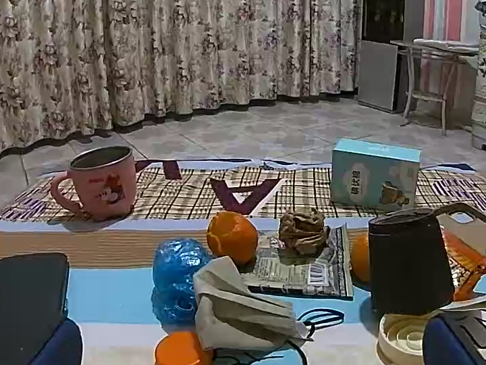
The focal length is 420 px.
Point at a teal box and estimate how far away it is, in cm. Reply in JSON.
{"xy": [375, 172], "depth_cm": 48.8}
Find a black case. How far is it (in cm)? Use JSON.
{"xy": [21, 306], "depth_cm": 31.0}
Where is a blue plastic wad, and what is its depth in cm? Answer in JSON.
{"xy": [176, 270], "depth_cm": 33.0}
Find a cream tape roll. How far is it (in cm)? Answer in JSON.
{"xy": [401, 337], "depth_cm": 29.9}
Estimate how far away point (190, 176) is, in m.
0.594
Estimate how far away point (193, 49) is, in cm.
252.5
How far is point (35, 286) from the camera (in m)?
0.335
